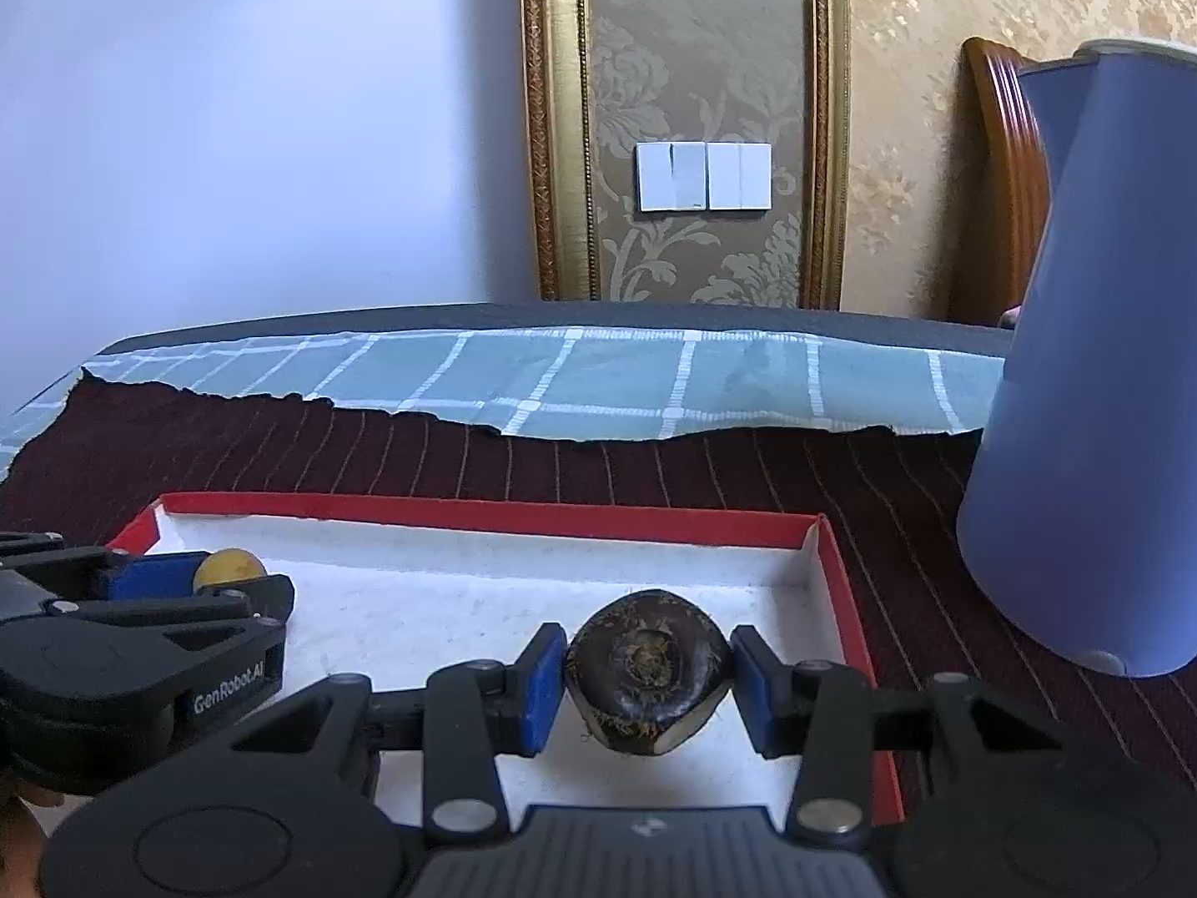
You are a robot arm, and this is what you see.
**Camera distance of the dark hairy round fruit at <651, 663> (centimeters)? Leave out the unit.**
12.7

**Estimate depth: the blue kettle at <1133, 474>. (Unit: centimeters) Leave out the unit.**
16.5

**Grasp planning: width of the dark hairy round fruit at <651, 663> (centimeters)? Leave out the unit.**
3.5

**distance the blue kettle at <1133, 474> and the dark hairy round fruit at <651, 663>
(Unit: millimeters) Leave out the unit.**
174

